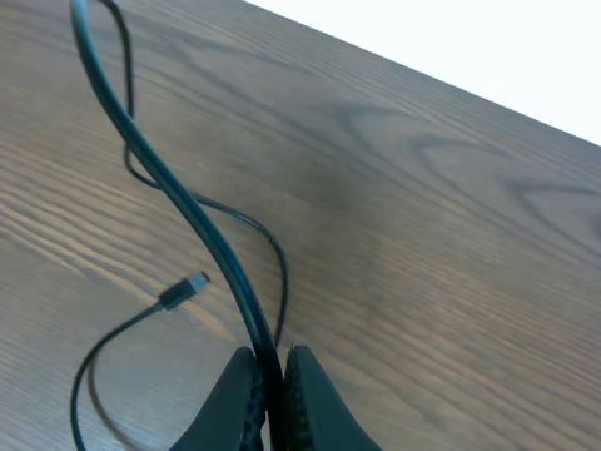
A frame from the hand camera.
point (559, 142)-point (289, 261) closer to camera: point (289, 261)
point (33, 318) distance from lens: 0.30 metres
point (470, 278) depth: 0.38 metres
point (99, 325) camera depth: 0.31 metres
